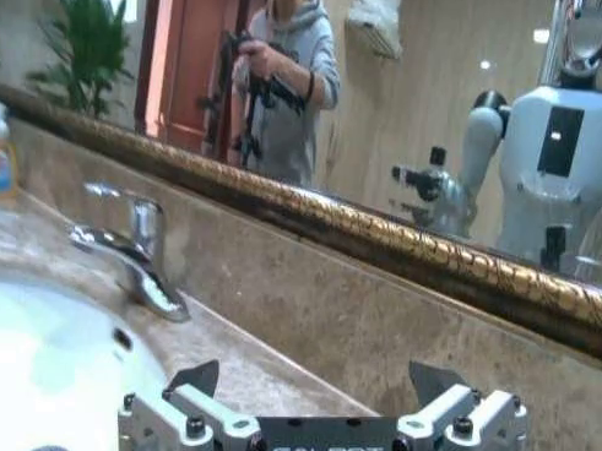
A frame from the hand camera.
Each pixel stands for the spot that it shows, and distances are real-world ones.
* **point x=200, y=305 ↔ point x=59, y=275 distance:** 22.1 centimetres
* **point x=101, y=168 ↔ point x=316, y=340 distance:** 54.2 centimetres
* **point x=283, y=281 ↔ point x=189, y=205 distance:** 20.8 centimetres
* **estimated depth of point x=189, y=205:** 65.7 centimetres
